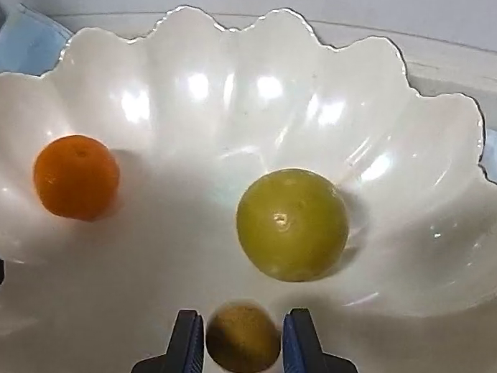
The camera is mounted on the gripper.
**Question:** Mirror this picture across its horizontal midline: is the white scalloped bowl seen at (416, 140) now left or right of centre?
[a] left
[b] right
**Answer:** [b]

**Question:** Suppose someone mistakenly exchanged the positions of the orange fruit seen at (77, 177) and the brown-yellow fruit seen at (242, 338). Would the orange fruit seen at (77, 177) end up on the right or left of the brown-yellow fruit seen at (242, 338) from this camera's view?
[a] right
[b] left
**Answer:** [a]

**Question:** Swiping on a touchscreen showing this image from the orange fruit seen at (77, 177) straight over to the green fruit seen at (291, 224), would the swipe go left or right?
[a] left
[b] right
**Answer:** [b]

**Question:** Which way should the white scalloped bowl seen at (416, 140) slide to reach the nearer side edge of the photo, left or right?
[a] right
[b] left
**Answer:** [a]

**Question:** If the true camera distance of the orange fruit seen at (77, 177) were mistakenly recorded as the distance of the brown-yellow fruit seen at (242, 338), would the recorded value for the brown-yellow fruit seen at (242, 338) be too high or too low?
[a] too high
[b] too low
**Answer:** [a]

